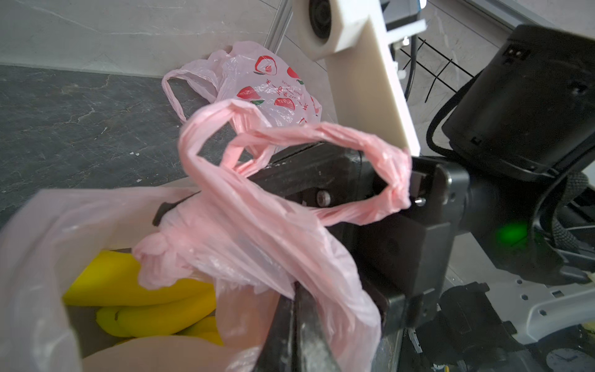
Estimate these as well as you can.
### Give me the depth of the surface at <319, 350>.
0.06 metres

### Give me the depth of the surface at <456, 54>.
0.49 metres

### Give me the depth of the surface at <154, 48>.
0.48 metres

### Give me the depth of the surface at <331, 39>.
0.08 metres

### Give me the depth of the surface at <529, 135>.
0.11 metres

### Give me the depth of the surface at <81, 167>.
0.28 metres

